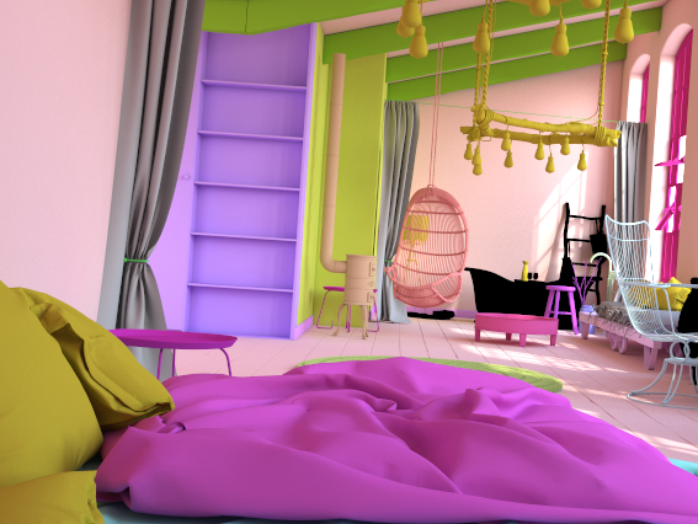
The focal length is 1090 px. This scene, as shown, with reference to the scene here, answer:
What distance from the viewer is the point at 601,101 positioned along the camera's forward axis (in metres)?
10.8

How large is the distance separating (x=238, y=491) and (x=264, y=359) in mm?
5831

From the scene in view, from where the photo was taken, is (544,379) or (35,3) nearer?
(35,3)

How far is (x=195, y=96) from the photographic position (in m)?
10.2

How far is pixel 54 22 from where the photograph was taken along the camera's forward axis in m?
4.47

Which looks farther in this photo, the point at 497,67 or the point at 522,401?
the point at 497,67

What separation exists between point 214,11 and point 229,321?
289 centimetres

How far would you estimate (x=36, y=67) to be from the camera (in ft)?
14.1

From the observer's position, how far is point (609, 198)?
50.6ft

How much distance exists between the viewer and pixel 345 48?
37.2 ft

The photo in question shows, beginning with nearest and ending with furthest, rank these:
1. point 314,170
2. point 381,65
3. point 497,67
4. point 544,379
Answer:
point 544,379 < point 314,170 < point 381,65 < point 497,67

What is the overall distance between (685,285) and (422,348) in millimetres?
3072

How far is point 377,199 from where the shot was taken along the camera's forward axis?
1367 centimetres

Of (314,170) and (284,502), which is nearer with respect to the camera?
(284,502)

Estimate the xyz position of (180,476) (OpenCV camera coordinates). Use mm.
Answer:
(-384, 492, 2542)

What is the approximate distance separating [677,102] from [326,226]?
4956mm

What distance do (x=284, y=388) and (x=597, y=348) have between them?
27.1 feet

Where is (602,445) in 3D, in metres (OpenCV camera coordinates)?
(0.69, 0.50, 2.91)

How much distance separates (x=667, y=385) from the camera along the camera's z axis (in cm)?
820

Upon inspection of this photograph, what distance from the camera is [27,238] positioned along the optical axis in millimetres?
4330

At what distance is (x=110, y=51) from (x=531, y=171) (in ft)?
35.5

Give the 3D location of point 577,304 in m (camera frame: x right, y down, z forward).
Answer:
(3.02, 0.56, 14.23)

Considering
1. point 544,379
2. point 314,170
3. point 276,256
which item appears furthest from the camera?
point 314,170
